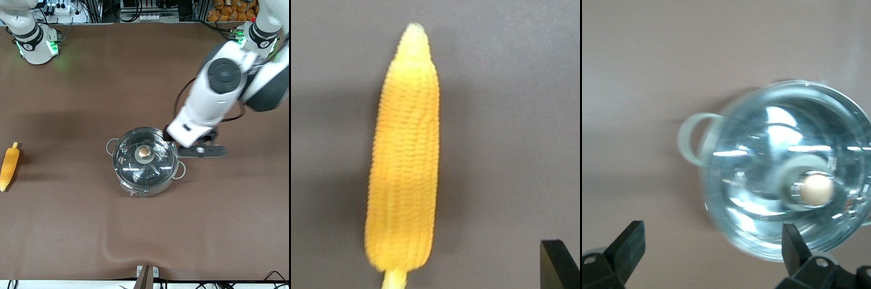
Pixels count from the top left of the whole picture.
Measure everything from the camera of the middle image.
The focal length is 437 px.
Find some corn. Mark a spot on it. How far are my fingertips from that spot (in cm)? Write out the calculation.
Where the fingertips would meet: at (413, 248), depth ~ 16.4 cm
Corn: at (403, 161), depth ~ 30.2 cm
Ahead = object depth - fingertip depth = 30.2 - 16.4 = 13.8 cm
Right of the fingertips ~ -1.6 cm
Down from the fingertips ~ -1.0 cm
Straight-line distance = sqrt(ahead**2 + right**2 + down**2) = sqrt(13.8**2 + (-1.6)**2 + (-1.0)**2) = 13.9 cm
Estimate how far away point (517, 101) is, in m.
0.334
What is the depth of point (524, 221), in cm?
34.2
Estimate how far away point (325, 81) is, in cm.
33.3
